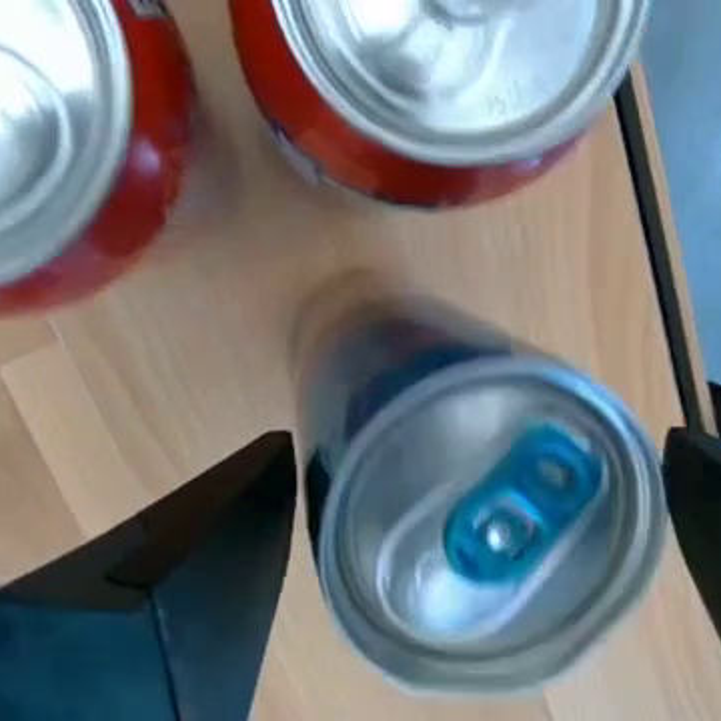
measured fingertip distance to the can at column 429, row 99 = 6 cm.
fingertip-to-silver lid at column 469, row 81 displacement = 0 cm to the left, 6 cm up, 0 cm back.
